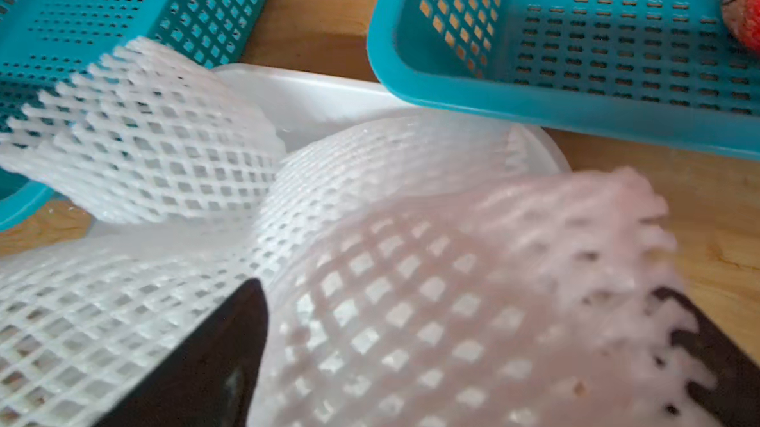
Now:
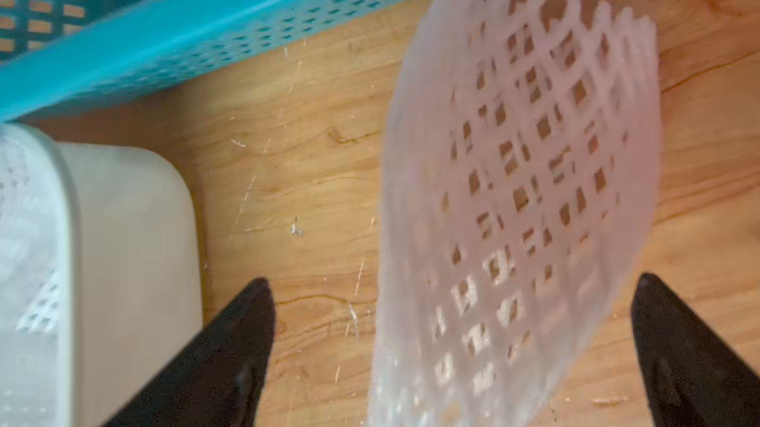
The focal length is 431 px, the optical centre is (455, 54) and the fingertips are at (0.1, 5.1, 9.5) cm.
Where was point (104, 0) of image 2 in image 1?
[506, 28]
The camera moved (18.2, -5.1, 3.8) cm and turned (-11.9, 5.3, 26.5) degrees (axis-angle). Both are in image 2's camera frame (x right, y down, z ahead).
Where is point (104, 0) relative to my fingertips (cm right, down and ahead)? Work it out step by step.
Match in image 1: (506, 28)
Lens distortion: small
With the camera's turn undone = (506, 28) rotated by (11.9, -5.3, -26.5) degrees = (430, -73)
Disparity in x = 430 - 104 = 326 px
Pixels from centre = 430 - 455 = -25 px
Depth = (focal length · move right - pixels from centre · move ahead) / disparity = (431 · 18.2 - (-25) · 3.8) / 326 = (7844.2 - (-95)) / 326 = 7939.2 / 326 = 24.4 cm
Right of the camera ≈ -19.9 cm
Down from the camera ≈ -2.8 cm
From the fingertips = (right, down, depth) - fingertips = (-19.9, -2.8, 24.4) - (0.1, 5.1, 9.5) = (-20.0, -7.9, 14.9) cm
Between the fingers? no
